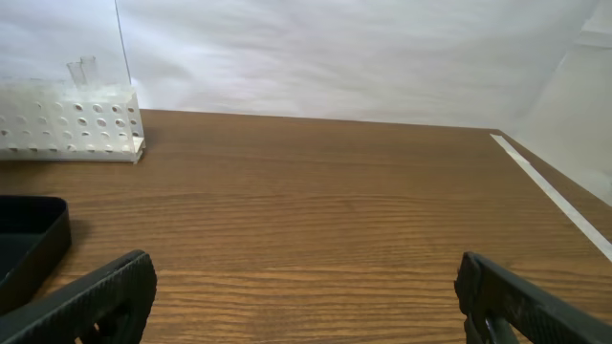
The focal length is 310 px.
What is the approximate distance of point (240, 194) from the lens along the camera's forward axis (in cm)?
40.3

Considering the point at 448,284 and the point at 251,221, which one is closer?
the point at 448,284

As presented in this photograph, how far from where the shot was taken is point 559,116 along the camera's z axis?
2.113 ft

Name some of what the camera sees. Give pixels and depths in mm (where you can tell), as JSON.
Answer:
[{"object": "tray", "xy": [28, 238]}, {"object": "pale strip", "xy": [549, 186], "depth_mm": 515}]

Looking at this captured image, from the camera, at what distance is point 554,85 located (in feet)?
2.131

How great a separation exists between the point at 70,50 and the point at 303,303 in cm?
56.2

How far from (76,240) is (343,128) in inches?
18.08

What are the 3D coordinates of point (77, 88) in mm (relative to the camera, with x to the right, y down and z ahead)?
(-292, -112, 400)

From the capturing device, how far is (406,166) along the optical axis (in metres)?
0.515

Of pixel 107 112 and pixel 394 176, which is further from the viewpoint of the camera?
pixel 394 176

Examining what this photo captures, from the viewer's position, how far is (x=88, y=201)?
14.18 inches

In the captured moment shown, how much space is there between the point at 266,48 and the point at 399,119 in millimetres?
308

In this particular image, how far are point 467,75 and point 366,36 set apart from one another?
0.747 ft

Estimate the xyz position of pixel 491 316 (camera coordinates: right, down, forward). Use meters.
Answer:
(0.048, 0.037, 0.081)

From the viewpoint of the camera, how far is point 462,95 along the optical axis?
0.647 meters

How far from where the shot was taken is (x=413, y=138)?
2.015ft

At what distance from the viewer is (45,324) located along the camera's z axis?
2.40 inches

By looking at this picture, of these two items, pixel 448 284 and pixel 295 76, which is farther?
pixel 295 76
